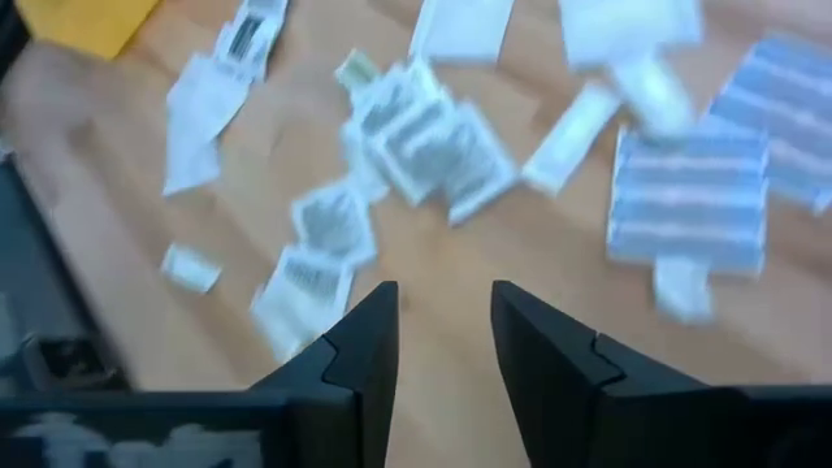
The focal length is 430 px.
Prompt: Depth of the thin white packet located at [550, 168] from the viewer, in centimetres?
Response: about 22 centimetres

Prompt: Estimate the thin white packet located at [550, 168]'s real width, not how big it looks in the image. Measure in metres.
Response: about 0.02 metres

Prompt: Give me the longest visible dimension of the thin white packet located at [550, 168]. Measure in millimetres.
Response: about 62 millimetres

